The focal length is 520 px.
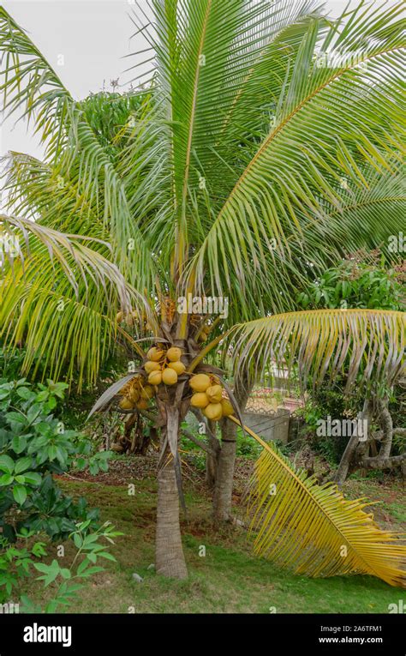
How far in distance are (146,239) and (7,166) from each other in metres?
1.39

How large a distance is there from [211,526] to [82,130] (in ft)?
12.9

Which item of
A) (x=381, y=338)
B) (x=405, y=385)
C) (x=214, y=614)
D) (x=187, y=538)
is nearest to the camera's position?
(x=381, y=338)

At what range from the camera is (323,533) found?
3590 mm

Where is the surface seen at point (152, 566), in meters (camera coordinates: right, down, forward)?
(-0.39, 1.86, 4.03)

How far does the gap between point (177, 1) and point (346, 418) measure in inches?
224

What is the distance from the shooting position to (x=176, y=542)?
389 cm

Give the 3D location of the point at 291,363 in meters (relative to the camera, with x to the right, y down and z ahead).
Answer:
(0.55, 0.22, 3.21)

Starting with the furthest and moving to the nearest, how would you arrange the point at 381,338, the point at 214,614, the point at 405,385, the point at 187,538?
the point at 405,385 → the point at 187,538 → the point at 214,614 → the point at 381,338

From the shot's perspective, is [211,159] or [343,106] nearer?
[343,106]

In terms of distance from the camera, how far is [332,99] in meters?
3.07

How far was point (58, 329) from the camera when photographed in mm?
3617

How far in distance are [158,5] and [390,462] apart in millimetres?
5809

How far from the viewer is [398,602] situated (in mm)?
3760

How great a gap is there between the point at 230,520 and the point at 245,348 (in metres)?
3.00

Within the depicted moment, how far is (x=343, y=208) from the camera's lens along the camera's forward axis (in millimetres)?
4590

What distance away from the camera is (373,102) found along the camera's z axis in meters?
2.97

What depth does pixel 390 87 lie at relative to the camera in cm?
294

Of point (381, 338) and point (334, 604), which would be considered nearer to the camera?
point (381, 338)

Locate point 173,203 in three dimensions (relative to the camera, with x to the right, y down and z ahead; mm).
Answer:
(-213, -894, 3709)

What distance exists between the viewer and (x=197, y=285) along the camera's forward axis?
11.7 feet

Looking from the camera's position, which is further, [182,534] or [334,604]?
[182,534]

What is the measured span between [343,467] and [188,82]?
4.78 metres
